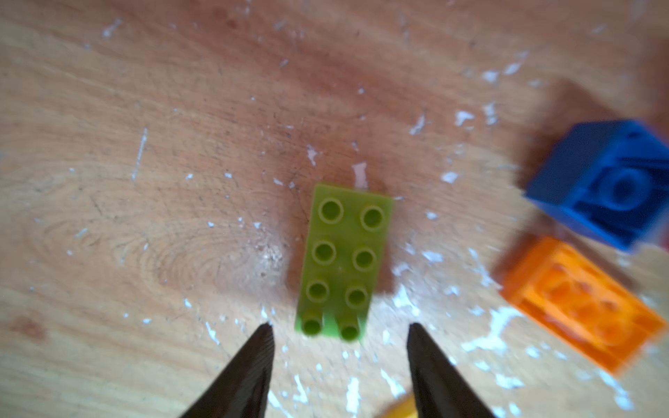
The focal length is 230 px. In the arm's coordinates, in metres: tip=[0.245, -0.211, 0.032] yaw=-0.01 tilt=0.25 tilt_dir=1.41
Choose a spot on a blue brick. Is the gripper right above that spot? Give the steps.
Blue brick: at (608, 184)
Spot straight below the gripper: (338, 334)
Offset right in the image ≈ 0.091 m
Offset up in the image ≈ 0.058 m
Image right, in the arm's axes = (cos(yaw), sin(yaw)) = (cos(-0.01), sin(-0.01)) = (1.000, -0.010)
Image up, in the arm's axes = (-sin(yaw), cos(yaw)) = (0.010, 1.000)
Move = offset right × image right + offset up × image up = 0.091 × (1.000, -0.010) + 0.058 × (0.010, 1.000) = (0.092, 0.057) m
Goal = tip + move = (0.245, -0.211) + (0.092, 0.057) = (0.337, -0.154) m
Length of the move = √(0.092² + 0.057²) = 0.108 m
Lined up (within 0.02 m)? 0.108 ≥ 0.02, so no
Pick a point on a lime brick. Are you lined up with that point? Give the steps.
Lime brick: at (344, 261)
Spot straight below the gripper: (338, 334)
Offset right in the image ≈ 0.003 m
Offset up in the image ≈ 0.029 m
Image right, in the arm's axes = (cos(yaw), sin(yaw)) = (cos(-0.01), sin(-0.01)) = (1.000, -0.010)
Image up, in the arm's axes = (-sin(yaw), cos(yaw)) = (0.010, 1.000)
Move = offset right × image right + offset up × image up = 0.003 × (1.000, -0.010) + 0.029 × (0.010, 1.000) = (0.003, 0.029) m
Goal = tip + move = (0.245, -0.211) + (0.003, 0.029) = (0.248, -0.182) m
Length of the move = √(0.003² + 0.029²) = 0.029 m
Lined up (within 0.02 m)? 0.029 ≥ 0.02, so no
